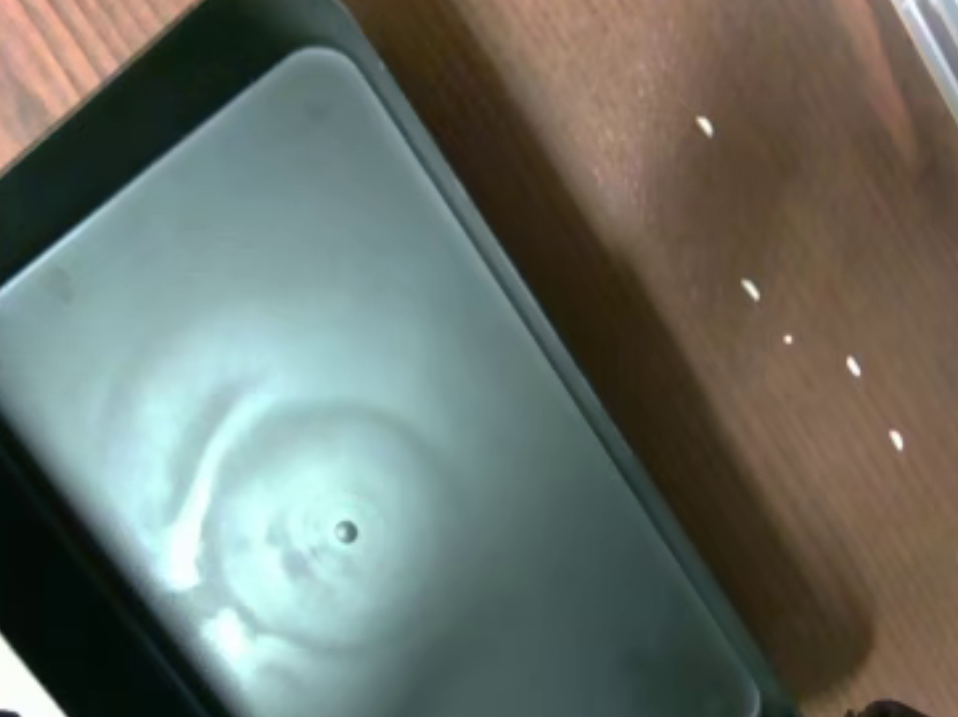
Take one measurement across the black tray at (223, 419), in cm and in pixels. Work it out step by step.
Real size: about 18.6 cm
Edges: (58, 700), (575, 369)
Size in pixels = sqrt((575 - 58)^2 + (700 - 369)^2) = 614 px
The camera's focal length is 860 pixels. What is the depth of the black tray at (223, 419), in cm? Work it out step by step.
Depth = focal length * real size / size in pixels = 860 * 18.6 / 614 = 26.1 cm
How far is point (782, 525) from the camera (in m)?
0.258
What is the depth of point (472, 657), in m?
0.280
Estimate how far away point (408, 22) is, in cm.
23.6
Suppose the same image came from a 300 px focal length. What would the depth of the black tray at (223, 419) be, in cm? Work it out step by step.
Depth = focal length * real size / size in pixels = 300 * 18.6 / 614 = 9.1 cm
